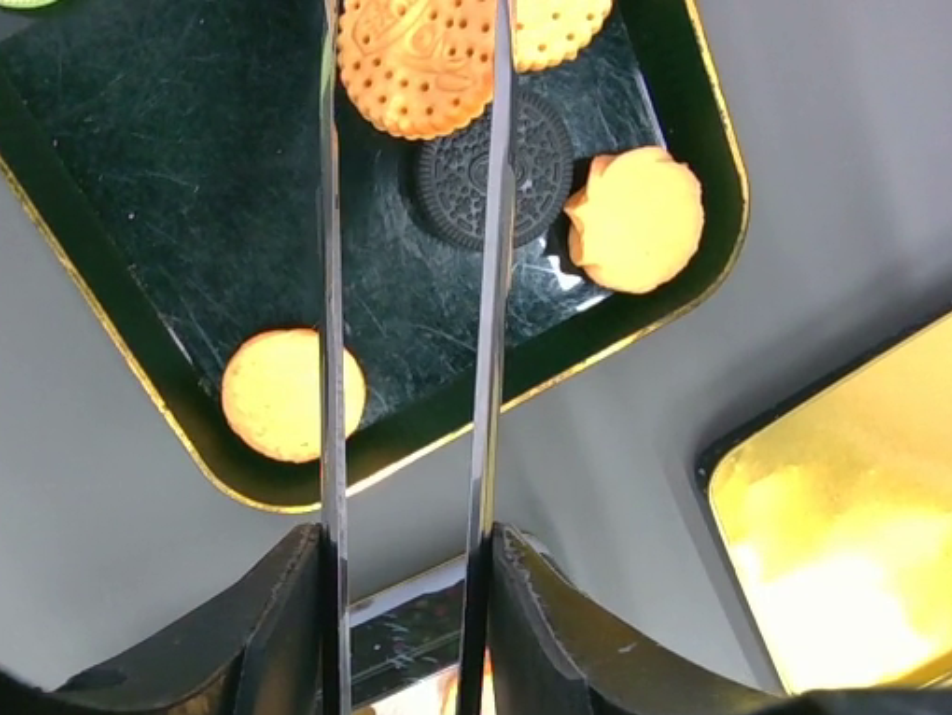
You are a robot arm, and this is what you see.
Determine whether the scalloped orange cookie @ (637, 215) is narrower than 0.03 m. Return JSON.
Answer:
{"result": false}
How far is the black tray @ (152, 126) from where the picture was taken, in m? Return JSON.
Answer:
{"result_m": 0.204}
